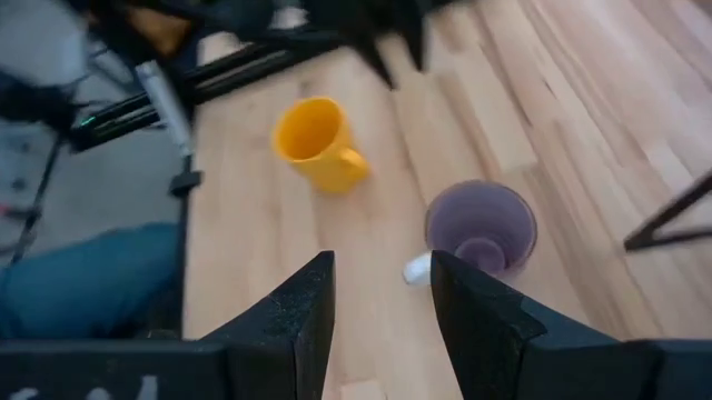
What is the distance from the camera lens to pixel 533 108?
0.434 metres

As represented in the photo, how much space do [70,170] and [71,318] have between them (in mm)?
1986

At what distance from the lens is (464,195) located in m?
0.315

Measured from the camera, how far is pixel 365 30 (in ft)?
0.720

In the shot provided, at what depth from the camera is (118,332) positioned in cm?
69.7

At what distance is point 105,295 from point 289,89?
0.517m

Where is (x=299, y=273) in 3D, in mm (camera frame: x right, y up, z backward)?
(-12, -17, -87)

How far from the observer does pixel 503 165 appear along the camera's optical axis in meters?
0.415

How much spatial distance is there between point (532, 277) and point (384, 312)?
15.4 cm

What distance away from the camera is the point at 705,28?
40.9 cm

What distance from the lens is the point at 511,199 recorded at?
294 millimetres

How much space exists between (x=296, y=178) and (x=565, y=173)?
0.330 m

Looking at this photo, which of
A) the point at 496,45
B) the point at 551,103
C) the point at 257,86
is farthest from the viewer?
the point at 257,86

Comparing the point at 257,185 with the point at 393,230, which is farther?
the point at 257,185

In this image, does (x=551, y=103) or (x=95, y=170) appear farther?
(x=95, y=170)

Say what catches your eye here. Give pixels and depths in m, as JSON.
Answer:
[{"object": "yellow-orange mug", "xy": [315, 140], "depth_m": 0.471}]

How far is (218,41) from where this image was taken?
71.0 cm

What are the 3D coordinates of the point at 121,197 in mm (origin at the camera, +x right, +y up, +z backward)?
(-1220, 26, -1897)
